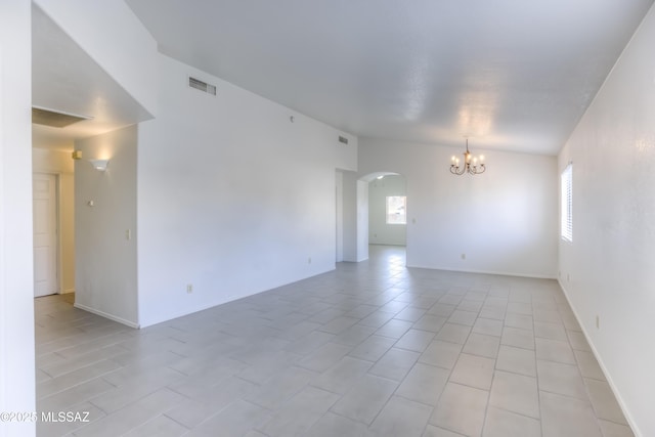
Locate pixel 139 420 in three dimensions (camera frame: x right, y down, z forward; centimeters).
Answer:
(-124, 133, 226)

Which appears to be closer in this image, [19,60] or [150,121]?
[19,60]

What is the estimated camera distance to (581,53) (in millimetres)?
2453

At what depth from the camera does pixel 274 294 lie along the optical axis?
5570mm

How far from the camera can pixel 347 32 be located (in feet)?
9.36

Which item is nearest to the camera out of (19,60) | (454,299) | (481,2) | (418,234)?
(19,60)

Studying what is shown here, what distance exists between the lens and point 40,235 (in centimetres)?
551

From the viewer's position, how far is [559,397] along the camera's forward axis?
2529 millimetres

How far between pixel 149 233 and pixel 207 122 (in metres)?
1.70

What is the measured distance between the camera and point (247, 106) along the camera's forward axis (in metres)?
5.34

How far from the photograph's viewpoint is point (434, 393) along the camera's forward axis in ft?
8.46

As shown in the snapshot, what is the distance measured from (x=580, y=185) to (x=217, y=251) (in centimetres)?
470

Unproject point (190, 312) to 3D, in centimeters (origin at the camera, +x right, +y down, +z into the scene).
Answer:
(-180, 124, 450)

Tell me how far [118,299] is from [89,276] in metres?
0.81

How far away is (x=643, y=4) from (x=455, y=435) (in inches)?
104

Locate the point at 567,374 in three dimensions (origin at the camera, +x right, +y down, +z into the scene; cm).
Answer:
(204, 132, 290)

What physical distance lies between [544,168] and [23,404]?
8.05 m

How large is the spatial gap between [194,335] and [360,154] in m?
6.23

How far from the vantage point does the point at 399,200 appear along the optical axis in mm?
12977

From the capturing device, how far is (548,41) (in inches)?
92.3

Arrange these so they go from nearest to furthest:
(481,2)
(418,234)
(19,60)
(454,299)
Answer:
(19,60) < (481,2) < (454,299) < (418,234)

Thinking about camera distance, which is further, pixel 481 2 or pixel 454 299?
pixel 454 299
